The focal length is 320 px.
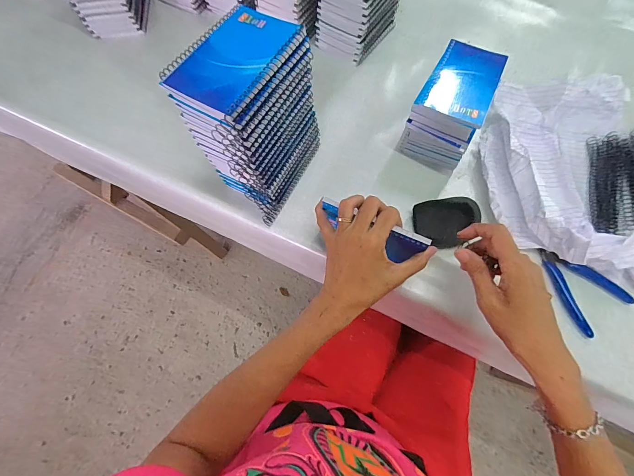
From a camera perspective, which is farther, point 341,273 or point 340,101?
point 340,101

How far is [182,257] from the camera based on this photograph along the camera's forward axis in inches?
48.00

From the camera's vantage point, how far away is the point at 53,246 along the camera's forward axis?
3.952ft

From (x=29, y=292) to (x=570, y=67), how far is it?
5.384 ft

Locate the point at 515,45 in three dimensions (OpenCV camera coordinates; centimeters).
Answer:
(35.1, -34.0, 54.7)

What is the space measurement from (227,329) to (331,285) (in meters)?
0.910

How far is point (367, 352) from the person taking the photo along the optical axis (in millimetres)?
564

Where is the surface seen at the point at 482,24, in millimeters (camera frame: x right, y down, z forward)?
(302, -390, 566)

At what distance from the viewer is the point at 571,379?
0.272 m

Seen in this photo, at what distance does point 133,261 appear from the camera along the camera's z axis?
121.0 centimetres

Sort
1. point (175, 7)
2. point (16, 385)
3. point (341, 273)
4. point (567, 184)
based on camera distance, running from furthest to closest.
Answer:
1. point (16, 385)
2. point (175, 7)
3. point (567, 184)
4. point (341, 273)

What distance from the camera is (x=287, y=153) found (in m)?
0.409

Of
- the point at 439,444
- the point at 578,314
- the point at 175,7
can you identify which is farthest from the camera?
the point at 175,7

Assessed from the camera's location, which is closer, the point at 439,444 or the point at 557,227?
the point at 557,227

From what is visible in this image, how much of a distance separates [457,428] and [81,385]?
113.0cm

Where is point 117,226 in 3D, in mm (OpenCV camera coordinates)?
(-781, -45, 1260)

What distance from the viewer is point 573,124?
474mm

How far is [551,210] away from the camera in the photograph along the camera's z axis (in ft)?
1.254

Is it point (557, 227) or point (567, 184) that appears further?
point (567, 184)

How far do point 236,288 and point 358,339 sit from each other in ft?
2.450

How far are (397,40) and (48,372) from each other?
1.383m

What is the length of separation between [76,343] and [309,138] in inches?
45.02

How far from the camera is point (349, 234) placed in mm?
353
